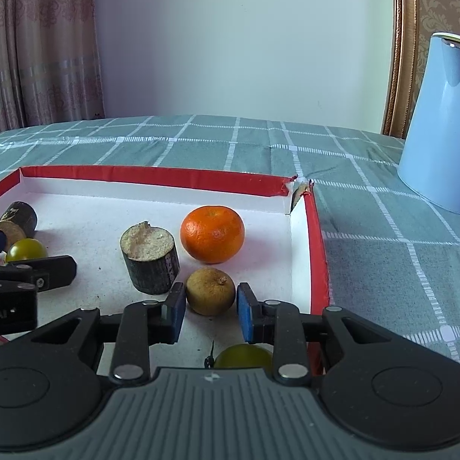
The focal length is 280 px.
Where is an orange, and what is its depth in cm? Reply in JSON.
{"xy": [213, 232], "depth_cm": 18.1}
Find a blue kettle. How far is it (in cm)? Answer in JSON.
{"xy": [438, 130], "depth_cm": 25.3}
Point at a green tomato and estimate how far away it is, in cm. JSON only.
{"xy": [27, 249], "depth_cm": 16.3}
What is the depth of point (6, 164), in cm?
37.5
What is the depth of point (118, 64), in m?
1.070
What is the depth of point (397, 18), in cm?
51.2
